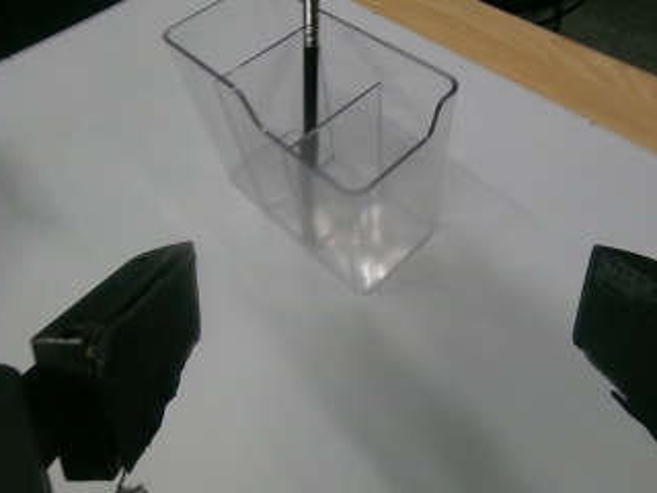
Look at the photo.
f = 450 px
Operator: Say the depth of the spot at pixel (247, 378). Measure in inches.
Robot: 8.8 inches
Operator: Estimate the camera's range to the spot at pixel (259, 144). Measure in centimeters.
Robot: 20.5 centimeters
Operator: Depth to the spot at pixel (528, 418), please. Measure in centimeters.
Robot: 19.9 centimeters
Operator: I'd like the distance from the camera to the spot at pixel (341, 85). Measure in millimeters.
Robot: 222 millimeters
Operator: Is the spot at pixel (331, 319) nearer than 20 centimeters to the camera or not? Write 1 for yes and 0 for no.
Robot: 0
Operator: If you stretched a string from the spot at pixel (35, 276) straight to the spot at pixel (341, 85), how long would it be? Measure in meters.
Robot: 0.213 meters
